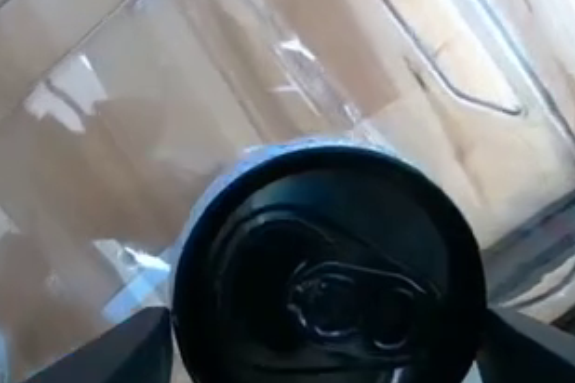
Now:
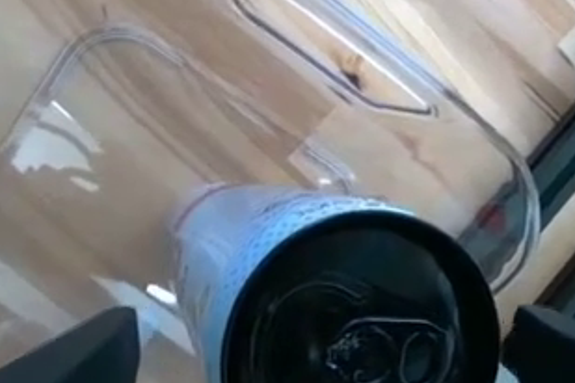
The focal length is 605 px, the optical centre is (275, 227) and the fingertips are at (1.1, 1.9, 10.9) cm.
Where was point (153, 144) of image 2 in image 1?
[219, 85]
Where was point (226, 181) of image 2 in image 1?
[278, 140]
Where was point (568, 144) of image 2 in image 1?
out of view
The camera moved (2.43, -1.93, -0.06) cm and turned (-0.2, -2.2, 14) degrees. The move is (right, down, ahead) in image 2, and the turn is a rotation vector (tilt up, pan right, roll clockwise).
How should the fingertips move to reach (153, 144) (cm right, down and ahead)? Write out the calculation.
In image 1: (219, 85)
Lens distortion: small
With the camera's turn undone = (219, 85) rotated by (0.2, 2.2, -14) degrees = (209, 98)
Shift in x = 209 - 153 = 56 px
Pixels from centre = 209 - 275 = -66 px
Depth = (focal length * move right - pixels from centre * move ahead) / shift = (605 * 2.43 - (-66) * (-0.06)) / 56 = (1470.15 - 3.96) / 56 = 1466.19 / 56 = 26.2 cm
Right of the camera = (x - centre x) * depth / focal length = (153 - 275) * 26.2 / 605 = -5.3 cm
Down from the camera = (y - centre y) * depth / focal length = (144 - 227) * 26.2 / 605 = -3.6 cm
From the fingertips = (right, down, depth) - fingertips = (-5.3, -3.6, 26.2) - (1.1, 1.9, 10.9) = (-6.4, -5.5, 15.3) cm
Between the fingers? no
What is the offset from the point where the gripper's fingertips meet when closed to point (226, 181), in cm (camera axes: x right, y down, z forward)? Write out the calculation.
In image 1: (278, 140)
Lens distortion: small
With the camera's turn undone = (278, 140) rotated by (0.2, 2.2, -14) degrees = (280, 137)
Shift in x = 280 - 226 = 54 px
Pixels from centre = 280 - 275 = 5 px
Depth = (focal length * move right - pixels from centre * move ahead) / shift = (605 * 2.43 - 5 * (-0.06)) / 54 = (1470.15 - (-0.3)) / 54 = 1470.45 / 54 = 27.2 cm
Right of the camera = (x - centre x) * depth / focal length = (226 - 275) * 27.2 / 605 = -2.2 cm
Down from the camera = (y - centre y) * depth / focal length = (181 - 227) * 27.2 / 605 = -2.1 cm
From the fingertips = (right, down, depth) - fingertips = (-2.2, -2.1, 27.2) - (1.1, 1.9, 10.9) = (-3.3, -4.0, 16.3) cm
Between the fingers? no
